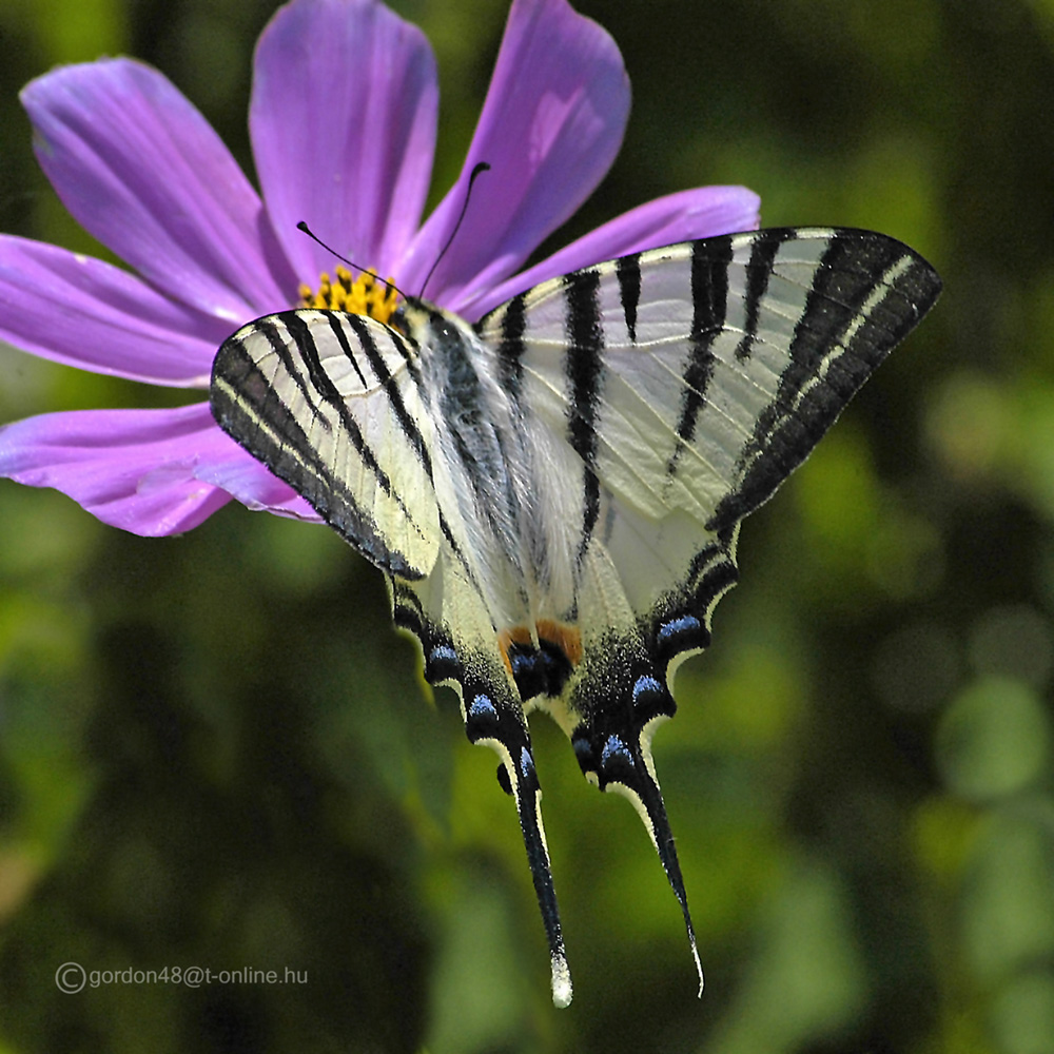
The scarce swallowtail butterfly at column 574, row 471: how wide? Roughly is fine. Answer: 62 mm
